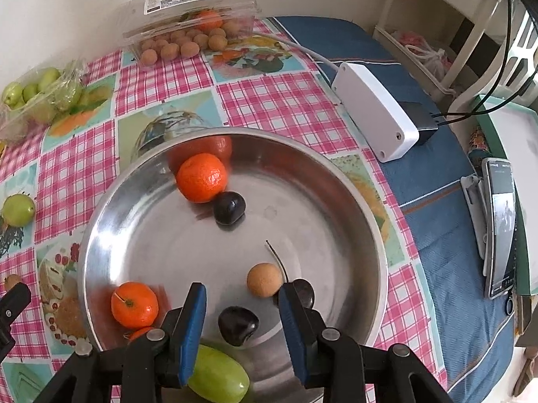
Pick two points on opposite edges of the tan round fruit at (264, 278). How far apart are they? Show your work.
Physical size ≈ 2.6 cm
Edge pixels: (251, 292), (277, 267)
Apparent size = √((277 − 251)² + (292 − 267)²) = 36 px
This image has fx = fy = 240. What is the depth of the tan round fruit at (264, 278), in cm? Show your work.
Distance = focal length × physical size / apparent size = 240 × 2.6 / 36 = 17.3 cm
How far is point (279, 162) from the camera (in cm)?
19.7
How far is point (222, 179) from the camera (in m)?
0.184
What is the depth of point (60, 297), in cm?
18.4
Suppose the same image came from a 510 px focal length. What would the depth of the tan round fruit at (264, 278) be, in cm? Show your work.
Distance = focal length × physical size / apparent size = 510 × 2.6 / 36 = 36.8 cm
